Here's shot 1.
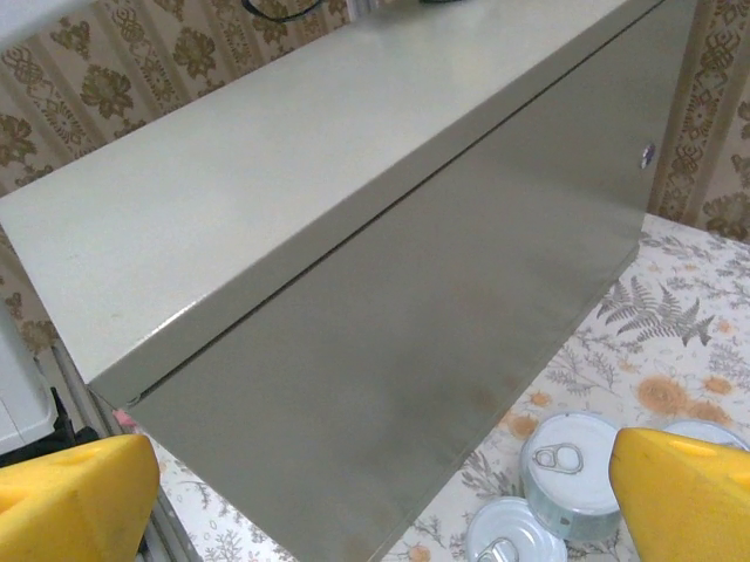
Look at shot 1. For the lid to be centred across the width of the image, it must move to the left.
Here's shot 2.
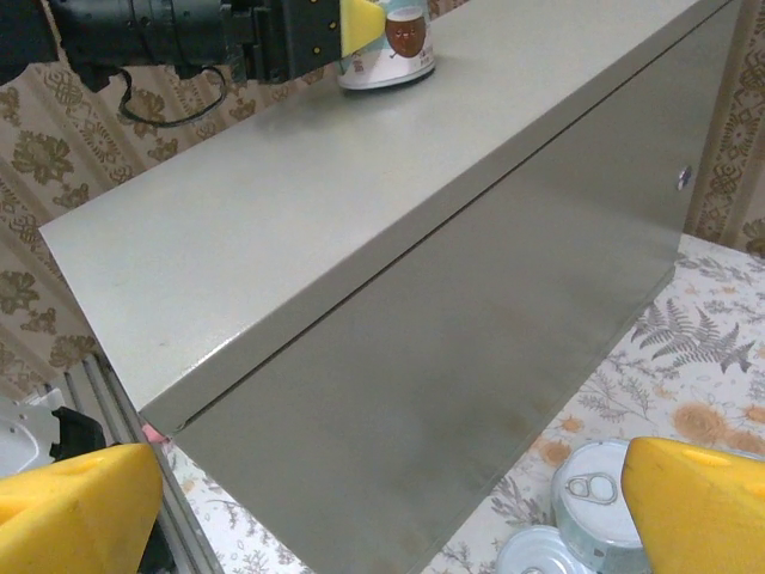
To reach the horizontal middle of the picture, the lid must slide left.
